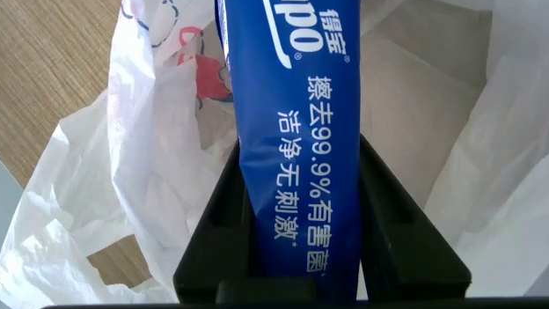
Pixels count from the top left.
### Checking: how far is the surface at 187,104 from my camera right now? No need to be exact. Tell me briefly.
Maybe 20 centimetres.

### camera to the surface at 98,50 distance pls
No need to be exact. Answer in a sentence.
I'd estimate 23 centimetres.

### From the viewpoint of this shot, is the surface at 446,52 under 40 centimetres away? True or false?
True

### What's nearer the camera in this picture, the surface at 390,268 or the surface at 212,82? Answer in a sentence.
That would be the surface at 390,268.

### How far off is the surface at 202,135 from whoever took this picture? No need to be exact. Tell me briefly.
Depth: 21 centimetres.

